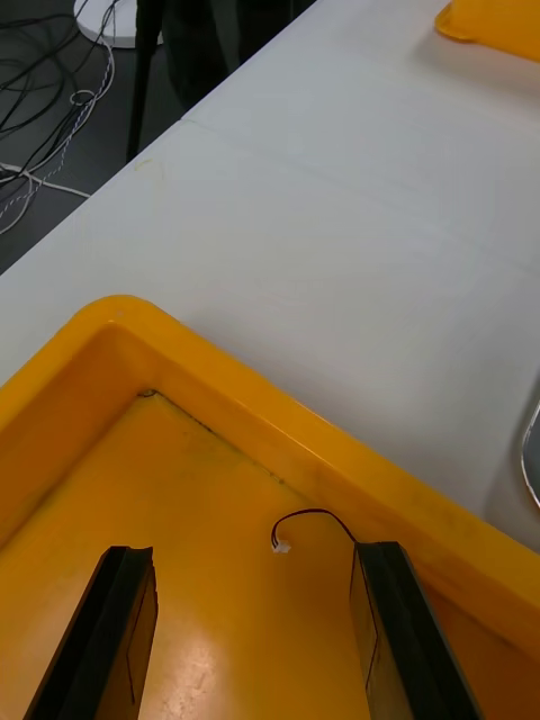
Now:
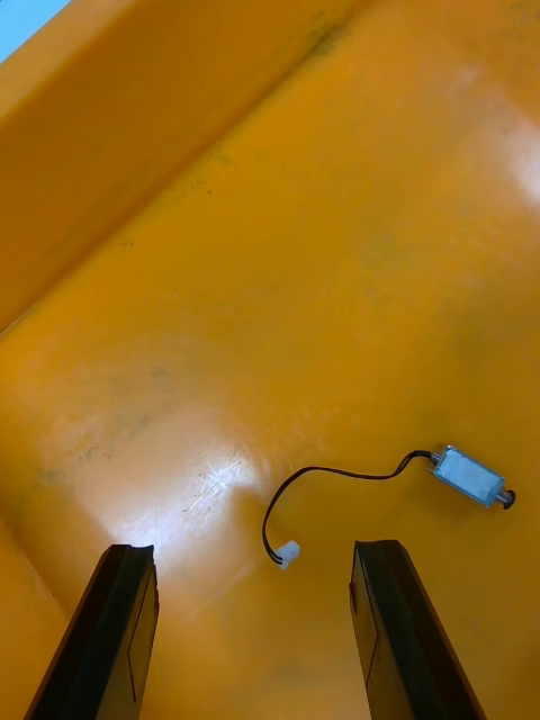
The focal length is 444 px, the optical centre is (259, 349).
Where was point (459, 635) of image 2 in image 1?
out of view
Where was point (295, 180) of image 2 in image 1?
[22, 635]
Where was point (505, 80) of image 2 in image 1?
[184, 513]
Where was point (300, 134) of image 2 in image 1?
[28, 586]
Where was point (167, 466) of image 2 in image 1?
out of view
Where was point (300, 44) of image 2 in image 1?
[23, 511]
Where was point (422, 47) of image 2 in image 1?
[123, 491]
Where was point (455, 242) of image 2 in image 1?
[154, 676]
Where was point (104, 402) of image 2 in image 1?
out of view
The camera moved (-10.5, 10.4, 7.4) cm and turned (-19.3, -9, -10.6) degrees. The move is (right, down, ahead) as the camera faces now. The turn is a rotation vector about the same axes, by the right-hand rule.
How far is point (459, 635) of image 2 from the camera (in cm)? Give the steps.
Same point in image 1: out of view, so can't triangulate
Depth by eye ≈ 14.2 cm
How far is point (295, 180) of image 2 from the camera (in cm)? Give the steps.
Same point in image 1: (22, 635)
Lens distortion: small
With the camera's turn undone = (22, 635) rotated by (19.3, 9, 10.6) degrees = (101, 413)
Disparity in y = 413 - 180 = 233 px
Pixels from centre = 413 - 349 = 64 px
Depth = (focal length * move down - pixels from centre * move ahead) / disparity = (444 * 10.4 - 64 * 7.4) / 233 = (4617.6 - 473.6) / 233 = 4144 / 233 = 17.8 cm
